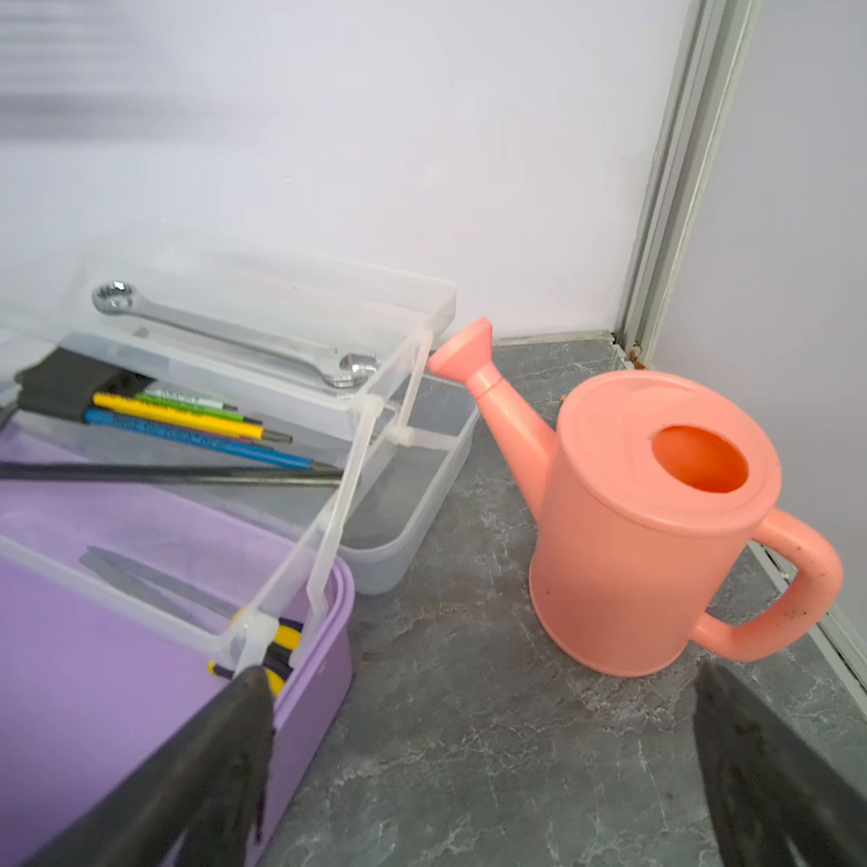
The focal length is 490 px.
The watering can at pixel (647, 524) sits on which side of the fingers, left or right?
right

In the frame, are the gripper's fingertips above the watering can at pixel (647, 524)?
no

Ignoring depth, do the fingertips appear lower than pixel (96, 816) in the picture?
no

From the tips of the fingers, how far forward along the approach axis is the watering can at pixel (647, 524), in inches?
4

